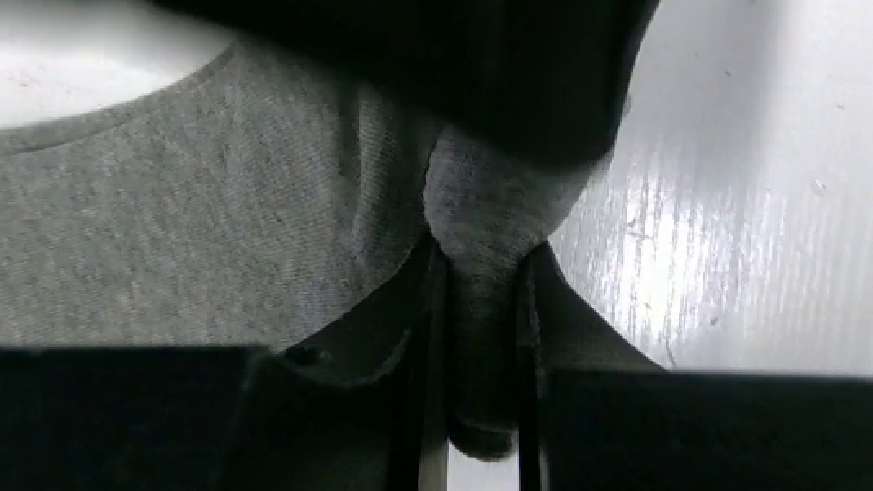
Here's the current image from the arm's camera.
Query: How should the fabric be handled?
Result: Keep the pinched fold firmly between the jaws and lift gently so it doesn't slip out.
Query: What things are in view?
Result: Grey fabric, black gripper parts, white surface
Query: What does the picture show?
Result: A black gripper pinches a fold of grey fabric lying on a shiny white surface.
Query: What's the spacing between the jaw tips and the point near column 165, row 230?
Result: About 3.1 in
